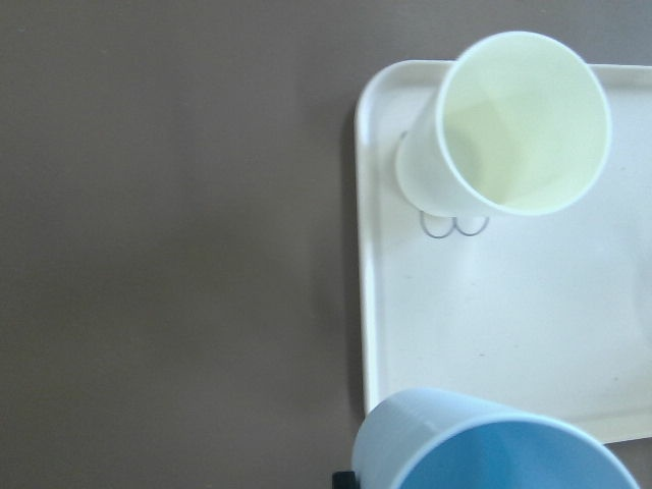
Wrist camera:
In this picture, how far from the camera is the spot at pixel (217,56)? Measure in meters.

0.254 meters

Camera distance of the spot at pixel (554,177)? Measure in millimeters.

217 millimeters

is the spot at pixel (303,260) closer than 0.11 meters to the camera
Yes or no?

no

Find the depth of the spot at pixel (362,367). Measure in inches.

10.2 inches

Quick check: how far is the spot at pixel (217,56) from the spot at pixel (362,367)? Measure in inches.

7.3 inches

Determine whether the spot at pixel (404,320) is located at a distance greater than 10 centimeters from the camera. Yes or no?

yes

